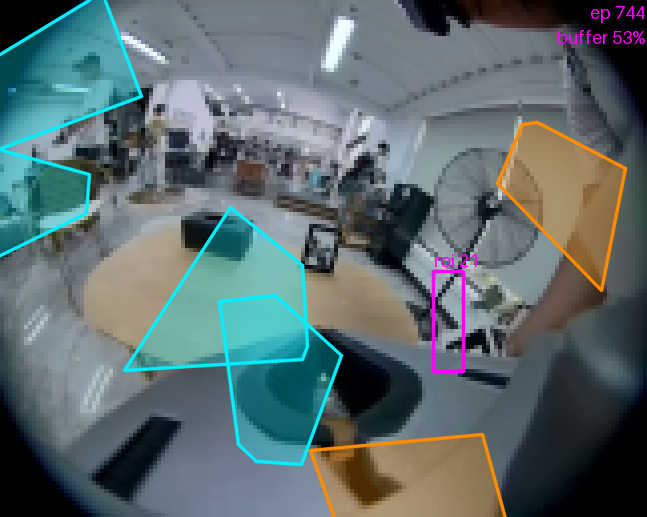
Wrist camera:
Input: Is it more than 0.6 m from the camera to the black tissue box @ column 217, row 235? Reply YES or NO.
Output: NO.
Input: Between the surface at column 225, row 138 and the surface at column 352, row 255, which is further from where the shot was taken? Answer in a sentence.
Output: The surface at column 225, row 138 is farther.
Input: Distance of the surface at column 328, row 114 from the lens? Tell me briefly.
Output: 3.88 m or so.
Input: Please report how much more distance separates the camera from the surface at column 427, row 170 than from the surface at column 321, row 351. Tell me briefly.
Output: Roughly 1.93 m.
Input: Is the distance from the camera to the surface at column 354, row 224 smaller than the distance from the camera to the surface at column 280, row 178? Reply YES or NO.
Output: YES.
